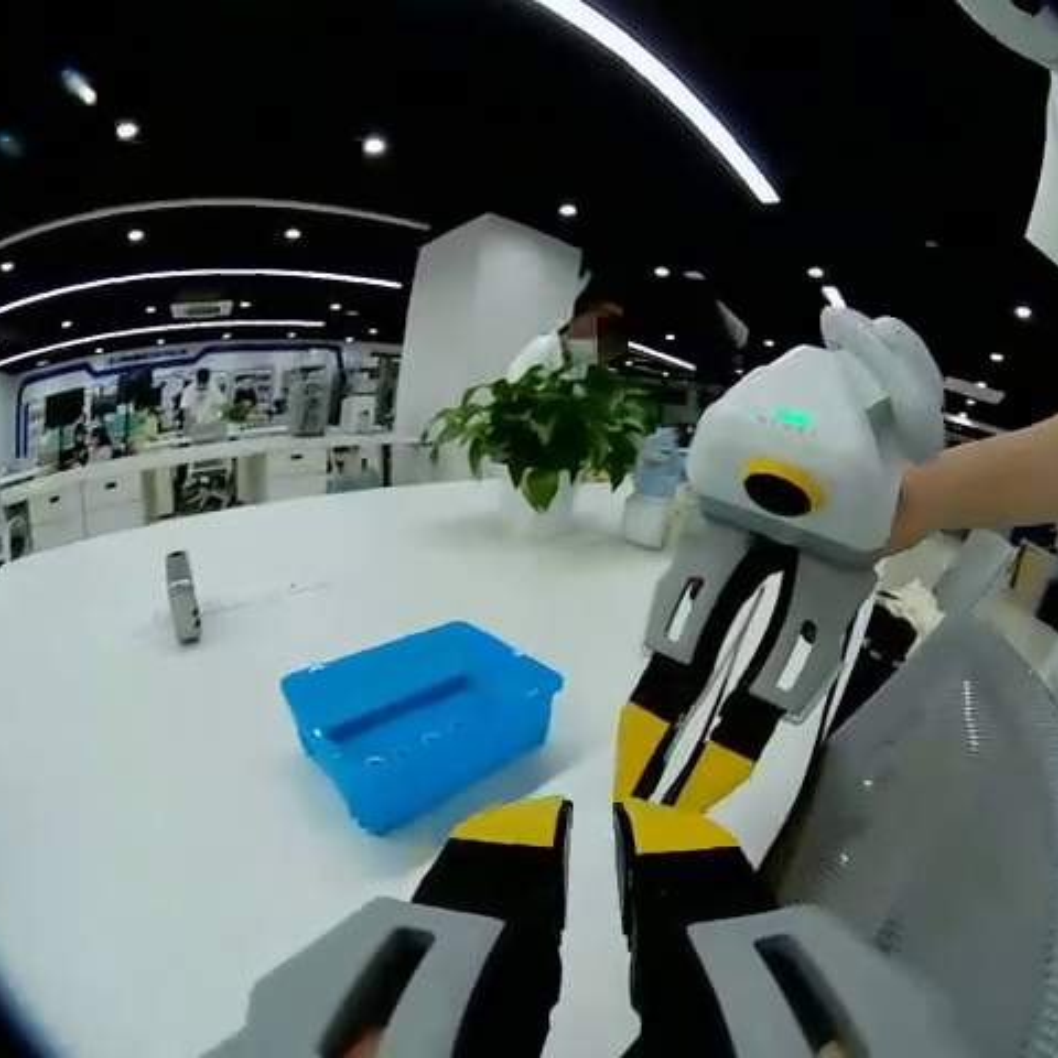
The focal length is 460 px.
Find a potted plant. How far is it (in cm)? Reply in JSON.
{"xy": [565, 424], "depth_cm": 72.6}
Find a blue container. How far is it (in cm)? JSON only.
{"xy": [413, 717], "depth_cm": 31.6}
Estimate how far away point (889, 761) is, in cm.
24.9
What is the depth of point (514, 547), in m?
0.758
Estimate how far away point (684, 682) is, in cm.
16.9
